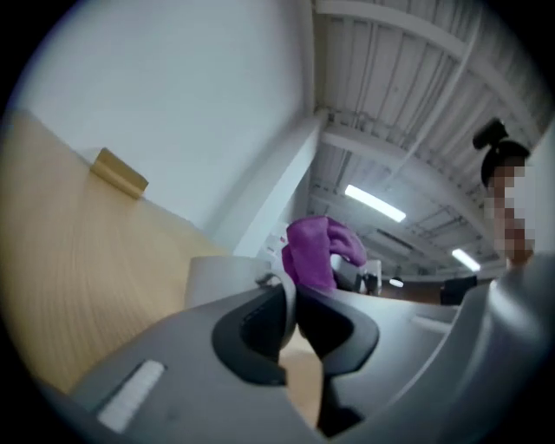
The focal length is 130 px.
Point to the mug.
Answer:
(217,278)

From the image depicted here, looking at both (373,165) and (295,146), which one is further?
(373,165)

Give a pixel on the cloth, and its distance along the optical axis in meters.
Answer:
(313, 252), 0.139 meters

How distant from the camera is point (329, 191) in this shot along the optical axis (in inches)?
123.45

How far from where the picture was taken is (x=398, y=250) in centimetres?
327.4

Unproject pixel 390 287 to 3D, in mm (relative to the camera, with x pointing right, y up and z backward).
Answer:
(3475, -2187, -3323)

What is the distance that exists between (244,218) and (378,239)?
159.15 inches

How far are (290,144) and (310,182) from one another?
1841mm

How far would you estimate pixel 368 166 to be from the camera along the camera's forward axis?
1947 mm

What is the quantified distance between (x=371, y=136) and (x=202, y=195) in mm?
2126

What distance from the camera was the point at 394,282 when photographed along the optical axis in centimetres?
318.2

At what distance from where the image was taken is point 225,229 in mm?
1017

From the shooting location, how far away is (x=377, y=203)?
1867 mm

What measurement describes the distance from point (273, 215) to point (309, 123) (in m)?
1.19

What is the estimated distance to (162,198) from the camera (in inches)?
20.76

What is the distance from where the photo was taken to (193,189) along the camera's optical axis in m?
0.69

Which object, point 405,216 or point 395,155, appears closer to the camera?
point 395,155

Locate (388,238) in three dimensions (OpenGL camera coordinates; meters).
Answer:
(2.892, -0.481, -3.097)

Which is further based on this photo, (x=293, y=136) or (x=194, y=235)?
(x=293, y=136)
